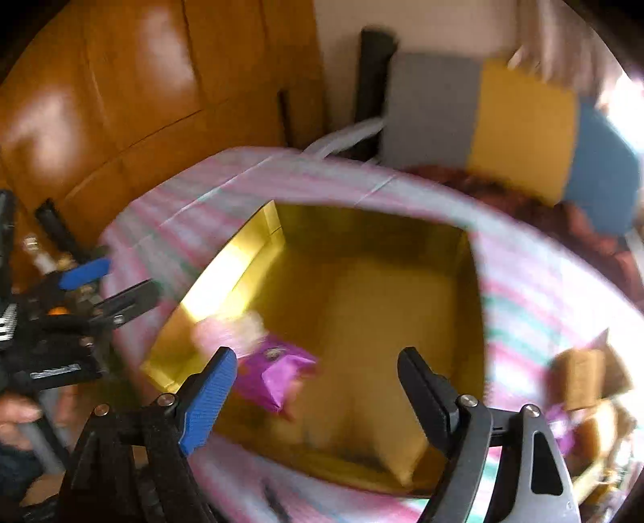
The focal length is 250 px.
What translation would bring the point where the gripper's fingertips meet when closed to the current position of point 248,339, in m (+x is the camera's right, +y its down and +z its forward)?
(-0.062, 0.016, 0.082)

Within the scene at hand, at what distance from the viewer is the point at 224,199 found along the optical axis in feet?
1.548

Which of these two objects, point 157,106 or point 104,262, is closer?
point 104,262

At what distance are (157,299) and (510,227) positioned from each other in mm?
492

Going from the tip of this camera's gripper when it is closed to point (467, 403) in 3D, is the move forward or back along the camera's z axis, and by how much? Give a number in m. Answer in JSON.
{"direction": "back", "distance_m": 0.063}

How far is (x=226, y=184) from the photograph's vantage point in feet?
1.729

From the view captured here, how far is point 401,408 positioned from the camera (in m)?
0.185

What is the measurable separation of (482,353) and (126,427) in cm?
21.5

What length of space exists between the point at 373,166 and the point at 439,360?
97.5cm

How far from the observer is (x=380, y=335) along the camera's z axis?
23.5cm

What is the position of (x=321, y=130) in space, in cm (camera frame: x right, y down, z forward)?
(2.9, -87.5, 125.2)

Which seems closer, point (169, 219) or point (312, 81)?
point (169, 219)

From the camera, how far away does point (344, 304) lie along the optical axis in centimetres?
26.5

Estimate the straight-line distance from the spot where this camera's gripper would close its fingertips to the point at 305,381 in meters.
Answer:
0.101

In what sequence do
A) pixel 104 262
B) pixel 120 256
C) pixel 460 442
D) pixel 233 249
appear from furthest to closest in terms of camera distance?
pixel 120 256, pixel 233 249, pixel 104 262, pixel 460 442

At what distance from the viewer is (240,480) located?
5.88 inches

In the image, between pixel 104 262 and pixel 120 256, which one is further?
pixel 120 256

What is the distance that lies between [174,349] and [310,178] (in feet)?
1.343

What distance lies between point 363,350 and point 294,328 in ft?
0.244

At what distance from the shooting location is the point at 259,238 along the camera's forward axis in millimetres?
335

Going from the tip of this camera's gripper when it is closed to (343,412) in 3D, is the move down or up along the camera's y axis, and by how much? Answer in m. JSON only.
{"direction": "down", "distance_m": 0.076}

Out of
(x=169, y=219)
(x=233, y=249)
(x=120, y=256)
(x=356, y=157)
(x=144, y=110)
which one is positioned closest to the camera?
(x=233, y=249)

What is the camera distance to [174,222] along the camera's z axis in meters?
0.445

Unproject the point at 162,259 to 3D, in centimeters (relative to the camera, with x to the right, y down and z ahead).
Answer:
(-26.7, -3.8, 36.7)

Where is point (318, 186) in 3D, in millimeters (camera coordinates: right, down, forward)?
(3, -184, 456)

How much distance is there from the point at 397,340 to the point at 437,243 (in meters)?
0.139

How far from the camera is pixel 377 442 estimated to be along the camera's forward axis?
168 mm
